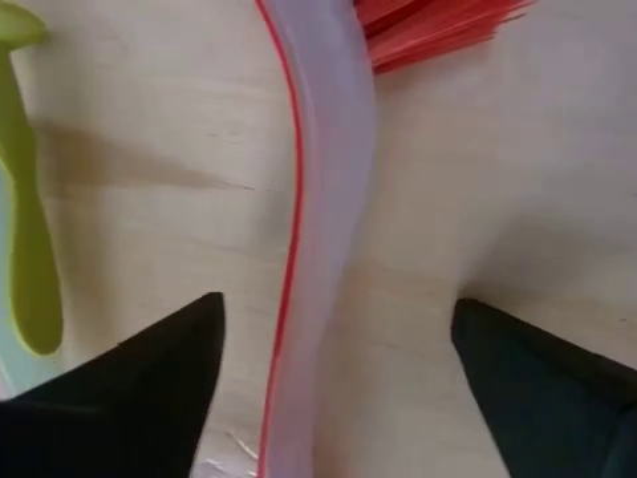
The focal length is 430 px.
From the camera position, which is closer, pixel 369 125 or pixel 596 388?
pixel 596 388

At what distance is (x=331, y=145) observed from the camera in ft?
0.335

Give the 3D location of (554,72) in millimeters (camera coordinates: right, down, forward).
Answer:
(51, -36, 94)

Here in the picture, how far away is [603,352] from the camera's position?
0.101 metres

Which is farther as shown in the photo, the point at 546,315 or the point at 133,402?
the point at 546,315

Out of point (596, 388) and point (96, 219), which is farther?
point (96, 219)

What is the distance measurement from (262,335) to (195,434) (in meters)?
0.038

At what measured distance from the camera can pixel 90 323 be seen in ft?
0.435

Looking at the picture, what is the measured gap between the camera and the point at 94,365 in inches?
2.63

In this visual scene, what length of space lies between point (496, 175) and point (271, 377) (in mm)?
80

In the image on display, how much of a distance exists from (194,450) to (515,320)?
7.1cm

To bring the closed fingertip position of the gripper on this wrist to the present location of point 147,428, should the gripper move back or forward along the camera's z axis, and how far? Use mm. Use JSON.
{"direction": "back", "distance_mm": 45}

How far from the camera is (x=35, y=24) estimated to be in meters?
0.114

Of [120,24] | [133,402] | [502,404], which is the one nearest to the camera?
[133,402]

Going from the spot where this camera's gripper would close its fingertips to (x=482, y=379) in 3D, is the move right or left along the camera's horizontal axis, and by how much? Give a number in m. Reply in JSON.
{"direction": "right", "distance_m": 0.028}

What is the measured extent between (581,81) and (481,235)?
39mm

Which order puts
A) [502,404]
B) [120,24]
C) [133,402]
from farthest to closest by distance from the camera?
[120,24] > [502,404] > [133,402]

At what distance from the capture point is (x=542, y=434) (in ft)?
0.244

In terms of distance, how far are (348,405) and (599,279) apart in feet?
0.228

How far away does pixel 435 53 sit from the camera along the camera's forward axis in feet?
0.315

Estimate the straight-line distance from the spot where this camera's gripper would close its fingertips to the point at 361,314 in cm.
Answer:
0.4

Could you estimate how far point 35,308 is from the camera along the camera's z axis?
0.121m

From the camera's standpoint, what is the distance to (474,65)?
0.097 metres

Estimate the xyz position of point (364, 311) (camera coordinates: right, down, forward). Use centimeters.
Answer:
(1.2, 1.9, 11.2)

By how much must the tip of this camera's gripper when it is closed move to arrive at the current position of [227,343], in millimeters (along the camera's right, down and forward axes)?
(-34, 10, 13)

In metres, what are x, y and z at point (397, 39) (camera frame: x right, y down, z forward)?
(0.017, -0.044, 0.096)

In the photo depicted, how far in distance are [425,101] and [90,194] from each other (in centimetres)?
9.7
